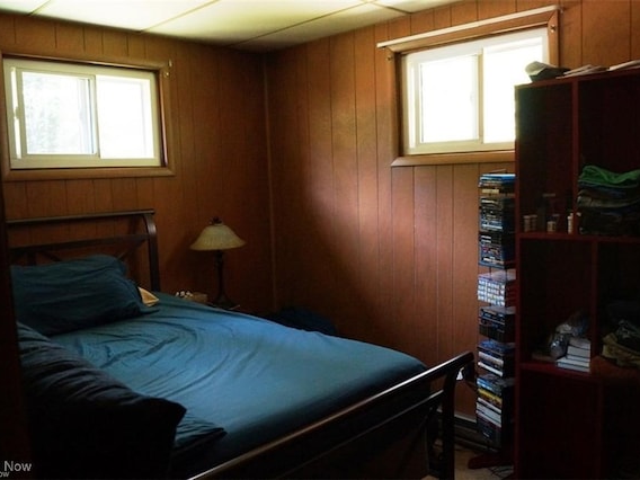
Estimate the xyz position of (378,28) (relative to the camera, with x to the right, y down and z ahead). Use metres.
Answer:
(0.35, -1.26, 3.38)

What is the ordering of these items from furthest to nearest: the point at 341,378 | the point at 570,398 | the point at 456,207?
the point at 456,207
the point at 570,398
the point at 341,378

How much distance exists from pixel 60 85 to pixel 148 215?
2.90 feet

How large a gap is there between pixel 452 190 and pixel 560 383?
3.69ft

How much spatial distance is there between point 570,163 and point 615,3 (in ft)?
2.31

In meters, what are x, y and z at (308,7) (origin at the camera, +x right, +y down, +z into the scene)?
(-0.06, -1.24, 3.04)

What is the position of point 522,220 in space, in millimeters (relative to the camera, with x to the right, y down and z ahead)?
(858, -84, 2401)

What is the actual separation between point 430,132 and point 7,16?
92.9 inches

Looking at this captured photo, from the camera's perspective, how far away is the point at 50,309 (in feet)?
8.89

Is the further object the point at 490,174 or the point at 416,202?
the point at 416,202

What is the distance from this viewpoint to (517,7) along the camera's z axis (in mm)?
2762

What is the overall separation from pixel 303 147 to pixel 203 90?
0.76 metres

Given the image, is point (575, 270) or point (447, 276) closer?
point (575, 270)

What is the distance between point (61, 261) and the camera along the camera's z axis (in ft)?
10.1

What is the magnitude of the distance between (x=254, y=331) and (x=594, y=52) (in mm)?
2006

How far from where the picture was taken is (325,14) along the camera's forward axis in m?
3.17

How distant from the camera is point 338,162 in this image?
12.2 feet

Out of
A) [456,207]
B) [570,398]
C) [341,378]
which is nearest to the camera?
[341,378]

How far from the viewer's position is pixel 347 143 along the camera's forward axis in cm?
364

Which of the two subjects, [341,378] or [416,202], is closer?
[341,378]

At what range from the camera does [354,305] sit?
372 cm

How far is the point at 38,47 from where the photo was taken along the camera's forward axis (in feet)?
10.2

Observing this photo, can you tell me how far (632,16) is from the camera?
2.39 meters
